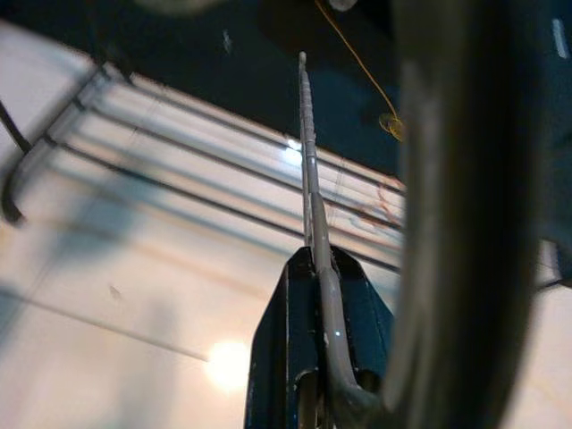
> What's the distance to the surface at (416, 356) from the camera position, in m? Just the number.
0.055
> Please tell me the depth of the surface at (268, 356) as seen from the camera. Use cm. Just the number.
6.5
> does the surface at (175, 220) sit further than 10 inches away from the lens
Yes.
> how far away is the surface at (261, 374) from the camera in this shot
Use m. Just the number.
0.062
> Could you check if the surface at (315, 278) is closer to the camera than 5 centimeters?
No.
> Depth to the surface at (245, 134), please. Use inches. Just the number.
38.8
